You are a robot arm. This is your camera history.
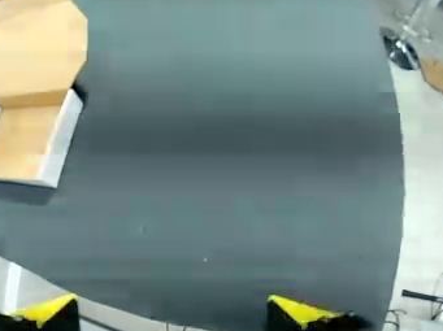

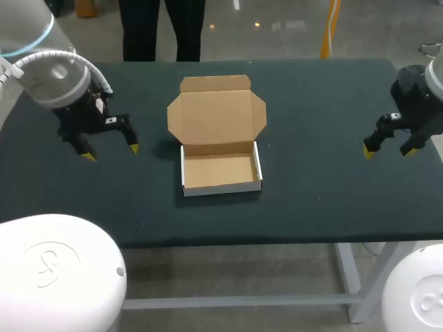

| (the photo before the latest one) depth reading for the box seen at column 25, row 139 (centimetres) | 36.0 |
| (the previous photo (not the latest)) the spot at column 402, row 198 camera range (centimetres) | 33.1 |
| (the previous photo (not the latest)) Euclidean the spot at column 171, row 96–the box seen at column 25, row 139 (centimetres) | 25.0 |
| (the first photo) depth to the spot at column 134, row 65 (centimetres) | 40.2 |
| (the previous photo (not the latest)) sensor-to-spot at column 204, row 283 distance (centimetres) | 29.6 |
